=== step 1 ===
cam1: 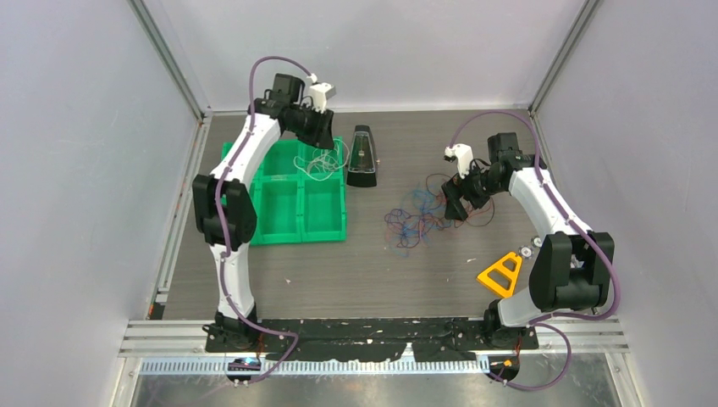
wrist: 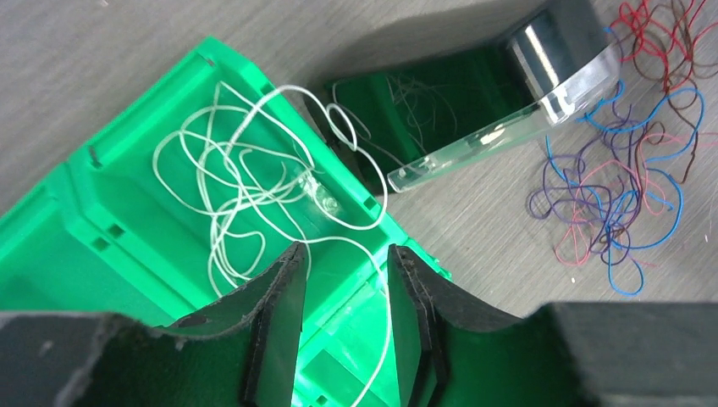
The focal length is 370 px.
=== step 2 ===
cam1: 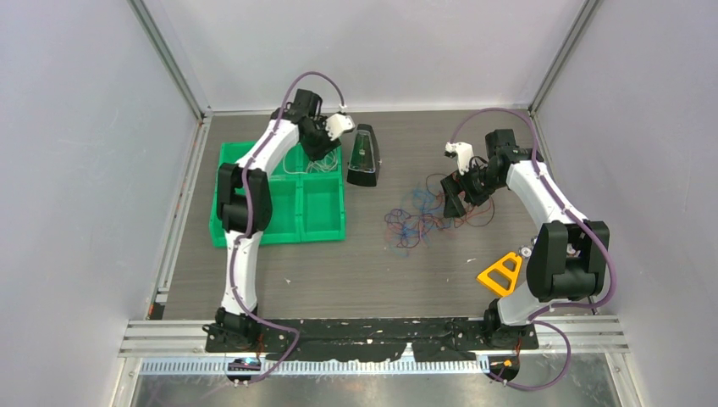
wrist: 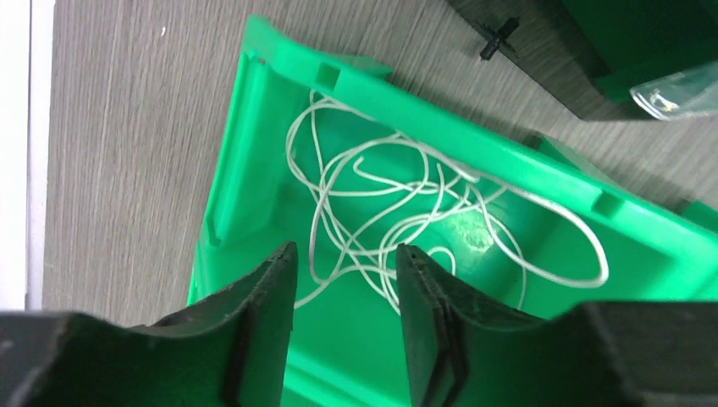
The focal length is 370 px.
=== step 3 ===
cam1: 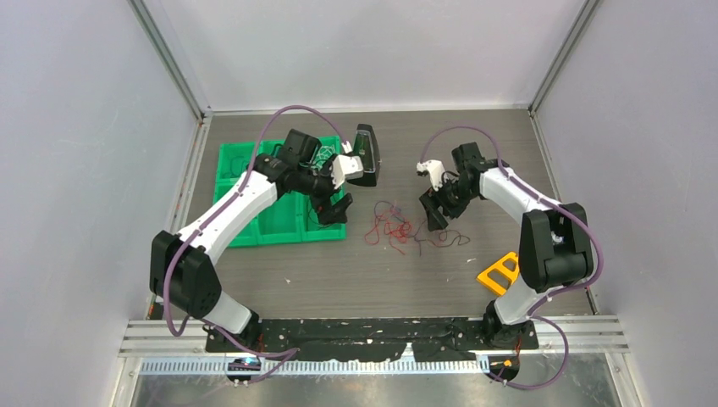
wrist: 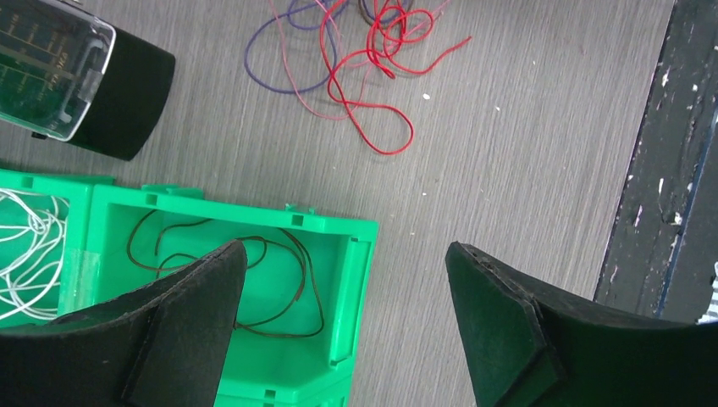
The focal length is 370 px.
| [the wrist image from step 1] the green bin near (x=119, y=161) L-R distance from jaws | Left by 15 cm |
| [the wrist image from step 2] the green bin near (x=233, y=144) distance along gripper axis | 5 cm |
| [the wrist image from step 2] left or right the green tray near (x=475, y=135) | Right |
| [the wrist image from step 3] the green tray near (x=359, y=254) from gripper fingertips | 12 cm |
